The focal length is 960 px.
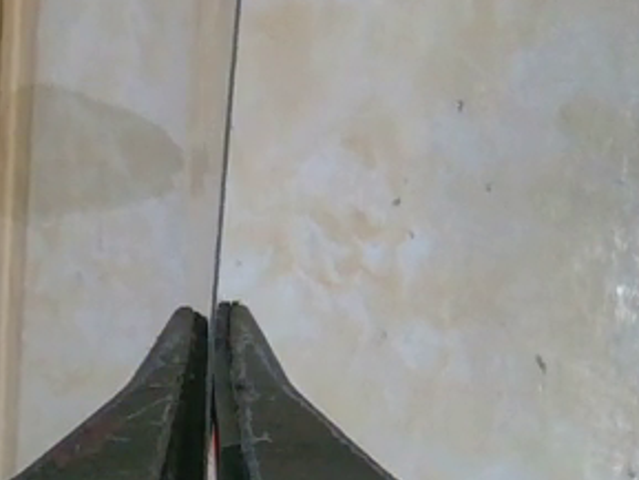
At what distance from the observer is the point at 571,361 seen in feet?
0.62

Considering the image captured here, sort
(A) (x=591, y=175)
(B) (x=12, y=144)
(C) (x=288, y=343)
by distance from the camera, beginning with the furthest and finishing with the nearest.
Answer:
(B) (x=12, y=144), (C) (x=288, y=343), (A) (x=591, y=175)

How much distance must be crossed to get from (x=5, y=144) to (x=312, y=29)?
18.8 centimetres

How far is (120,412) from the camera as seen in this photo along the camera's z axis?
0.10m

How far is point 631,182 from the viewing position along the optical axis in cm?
17.3

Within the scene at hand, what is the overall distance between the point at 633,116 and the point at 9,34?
262mm

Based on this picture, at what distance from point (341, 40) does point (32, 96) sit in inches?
7.03

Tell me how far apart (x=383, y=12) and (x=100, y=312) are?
173mm

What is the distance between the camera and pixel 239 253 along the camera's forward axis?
0.877ft

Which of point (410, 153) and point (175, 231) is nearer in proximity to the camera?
point (410, 153)

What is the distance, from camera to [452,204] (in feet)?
0.68

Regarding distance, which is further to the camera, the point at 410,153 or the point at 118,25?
the point at 118,25

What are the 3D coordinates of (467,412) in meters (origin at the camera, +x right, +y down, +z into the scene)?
(0.031, 0.037, 0.211)

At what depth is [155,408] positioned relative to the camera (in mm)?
101

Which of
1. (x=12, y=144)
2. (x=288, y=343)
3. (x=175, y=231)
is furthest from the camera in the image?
(x=12, y=144)

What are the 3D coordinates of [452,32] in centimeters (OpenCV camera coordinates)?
(2.7, -4.3, 19.9)

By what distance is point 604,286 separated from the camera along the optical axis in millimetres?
180

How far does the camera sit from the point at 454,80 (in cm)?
20.0

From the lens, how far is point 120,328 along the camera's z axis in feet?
1.08

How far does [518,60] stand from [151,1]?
0.14 metres

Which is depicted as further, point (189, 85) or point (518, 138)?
point (189, 85)

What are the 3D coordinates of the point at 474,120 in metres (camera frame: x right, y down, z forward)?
(0.031, -0.025, 0.198)

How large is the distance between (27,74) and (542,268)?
239 millimetres
